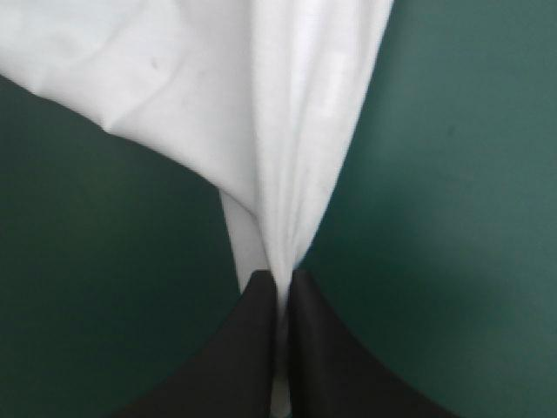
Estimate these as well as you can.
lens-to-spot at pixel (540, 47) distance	5.8 inches.
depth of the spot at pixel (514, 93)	5.8 inches.
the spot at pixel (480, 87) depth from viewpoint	5.9 inches.
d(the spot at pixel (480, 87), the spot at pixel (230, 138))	3.5 inches.
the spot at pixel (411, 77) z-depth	6.1 inches.
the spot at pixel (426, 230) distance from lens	5.9 inches.
